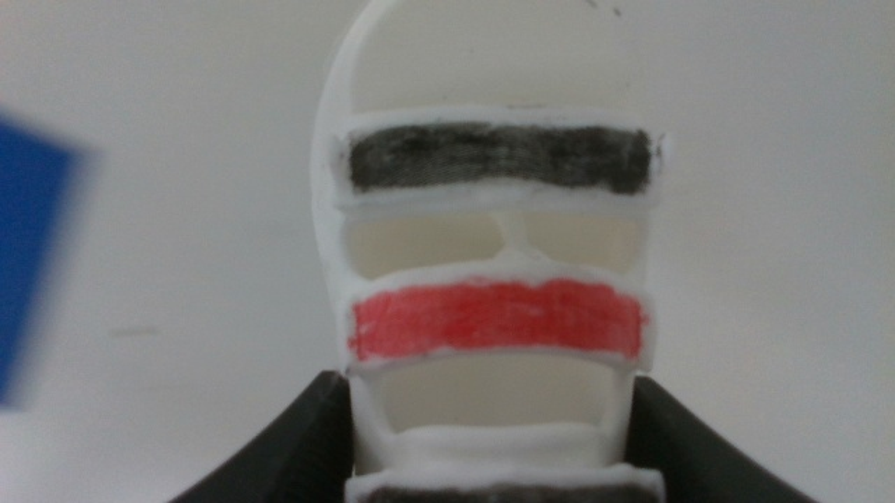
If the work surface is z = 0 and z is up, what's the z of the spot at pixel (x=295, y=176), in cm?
~0.0 cm.
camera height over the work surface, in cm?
~20.8 cm.
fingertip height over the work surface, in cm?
~9.5 cm.
